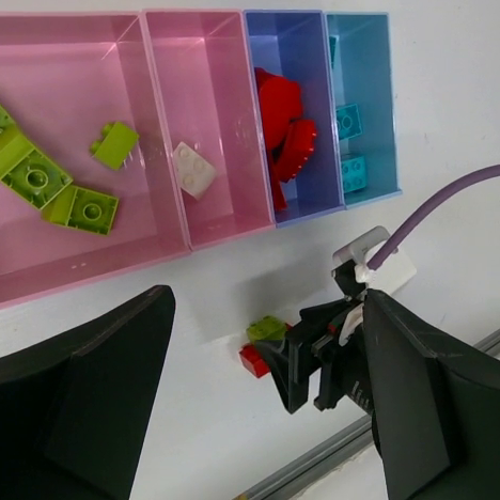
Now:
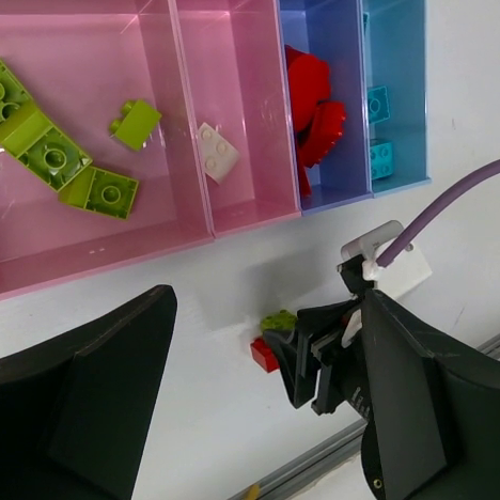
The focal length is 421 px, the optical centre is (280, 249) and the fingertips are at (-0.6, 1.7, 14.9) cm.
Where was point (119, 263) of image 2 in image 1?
[100, 276]
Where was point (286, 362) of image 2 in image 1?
[278, 369]
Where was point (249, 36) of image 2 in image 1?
[222, 61]
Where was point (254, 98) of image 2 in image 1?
[229, 118]
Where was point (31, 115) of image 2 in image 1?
[14, 139]
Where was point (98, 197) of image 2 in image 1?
[80, 214]
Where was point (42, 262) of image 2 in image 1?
[25, 277]
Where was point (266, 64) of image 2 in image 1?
[238, 86]
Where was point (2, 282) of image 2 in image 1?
out of view
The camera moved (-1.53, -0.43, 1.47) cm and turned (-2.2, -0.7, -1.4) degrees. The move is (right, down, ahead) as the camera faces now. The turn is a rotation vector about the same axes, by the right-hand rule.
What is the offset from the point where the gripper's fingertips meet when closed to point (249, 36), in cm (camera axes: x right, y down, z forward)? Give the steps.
In image 1: (222, 61)
Lens distortion: small
Without the rotation = (222, 61) rotated by (2.2, 0.7, 1.4) degrees = (231, 40)
Shift in x = 231 - 249 = -18 px
Pixels from centre = 231 - 280 = -49 px
Depth = (focal length * move right - pixels from centre * move ahead) / shift = (421 * (-1.53) - (-49) * 1.47) / (-18) = (-644.13 - (-72.03)) / (-18) = -572.1 / (-18) = 31.8 cm
Right of the camera = (x - centre x) * depth / focal length = (249 - 280) * 31.8 / 421 = -2.3 cm
Down from the camera = (y - centre y) * depth / focal length = (36 - 249) * 31.8 / 421 = -16.1 cm
Offset = (right, down, depth) - fingertips = (-2.3, -16.1, 31.8) - (-0.6, 1.7, 14.9) = (-1.7, -17.8, 16.9) cm
If I closed now, would that point be between the fingertips? no
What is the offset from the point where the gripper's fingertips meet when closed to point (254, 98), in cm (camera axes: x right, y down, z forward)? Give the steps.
In image 1: (229, 118)
Lens distortion: small
Without the rotation = (229, 118) rotated by (2.2, 0.7, 1.4) degrees = (237, 99)
Shift in x = 237 - 254 = -17 px
Pixels from centre = 237 - 280 = -43 px
Depth = (focal length * move right - pixels from centre * move ahead) / shift = (421 * (-1.53) - (-43) * 1.47) / (-17) = (-644.13 - (-63.21)) / (-17) = -580.92 / (-17) = 34.2 cm
Right of the camera = (x - centre x) * depth / focal length = (254 - 280) * 34.2 / 421 = -2.1 cm
Down from the camera = (y - centre y) * depth / focal length = (98 - 249) * 34.2 / 421 = -12.3 cm
Offset = (right, down, depth) - fingertips = (-2.1, -12.3, 34.2) - (-0.6, 1.7, 14.9) = (-1.5, -14.0, 19.3) cm
If I closed now, would that point be between the fingertips? no
